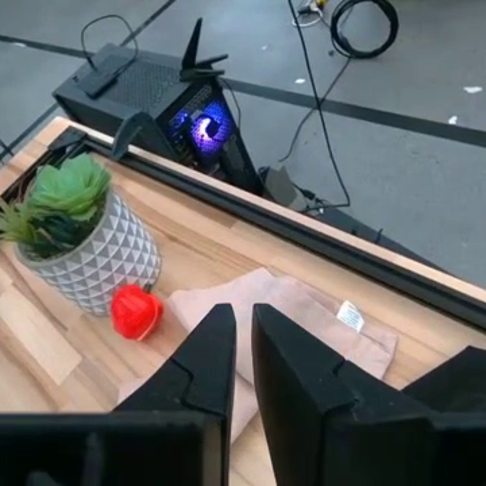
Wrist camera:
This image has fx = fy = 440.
Relative to my fingers, the potted plant is on my left.
The remaining forward travel before the fingers are even with the beige cloth near <366, 346> is 252 mm.
Aligning the claw with the beige cloth near <366, 346> in the tool frame takes 138 mm to the right and 173 mm down.
